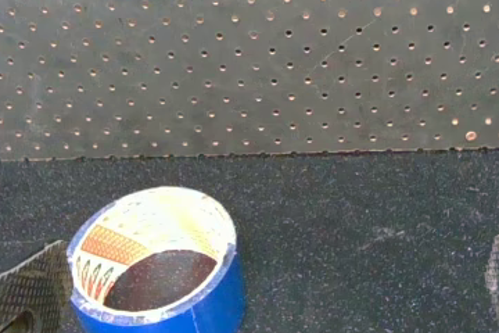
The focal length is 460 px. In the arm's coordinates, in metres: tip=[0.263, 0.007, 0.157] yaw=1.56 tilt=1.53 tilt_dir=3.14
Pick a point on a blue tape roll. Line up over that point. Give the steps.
Blue tape roll: at (196, 323)
Going straight down, the gripper lands: below the picture
Offset right in the picture ≈ -0.048 m
Offset up in the picture ≈ 0.062 m
Picture right, in the arm's axes = (cos(yaw), sin(yaw)) = (cos(1.56), sin(1.56)) = (0.011, 1.000)
Picture up, in the arm's axes = (-sin(yaw), cos(yaw)) = (-1.000, 0.011)
Move = offset right × picture right + offset up × picture up = -0.048 × (0.011, 1.000) + 0.062 × (-1.000, 0.011) = (-0.063, -0.047) m
Goal = tip + move = (0.263, 0.007) + (-0.063, -0.047) = (0.200, -0.040) m
Distance to move = √((-0.063)² + (-0.047)²) = 0.079 m
Lined up before moving (within 0.02 m)? 0.079 ≥ 0.02, so no
